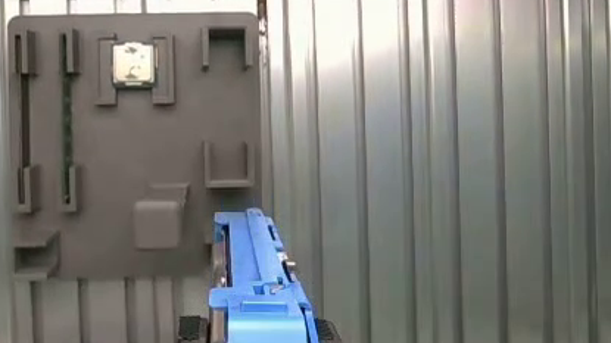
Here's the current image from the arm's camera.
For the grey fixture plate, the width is 8.1 inches.
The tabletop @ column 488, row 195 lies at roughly 19.6 inches from the camera.
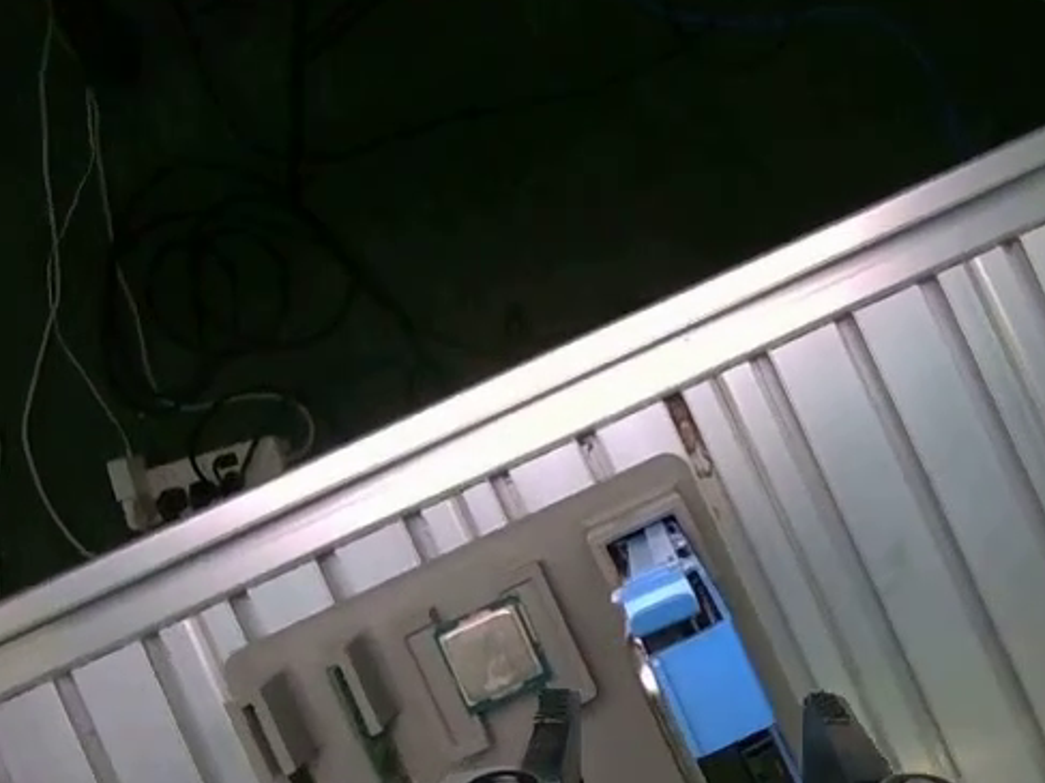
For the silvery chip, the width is 1.4 inches.
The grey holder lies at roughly 12.5 inches from the camera.
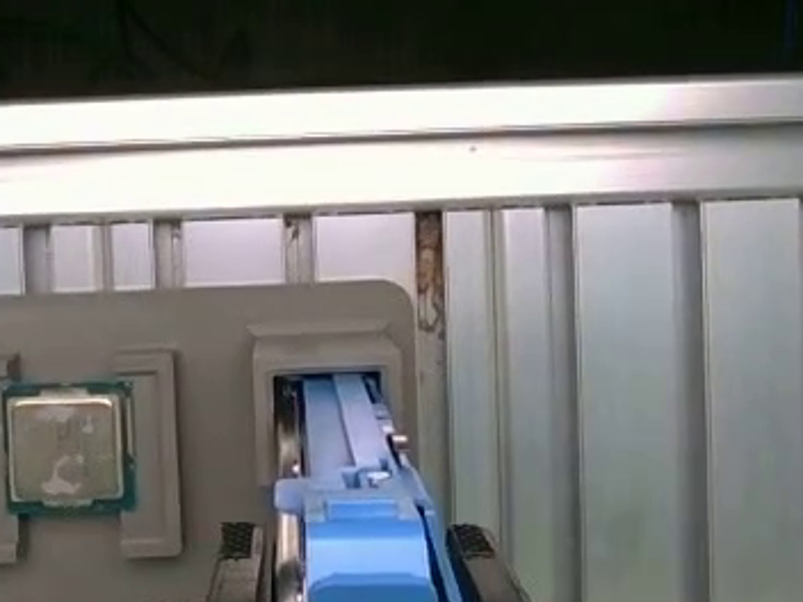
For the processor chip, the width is 1.4 inches.
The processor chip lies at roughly 10.0 inches from the camera.
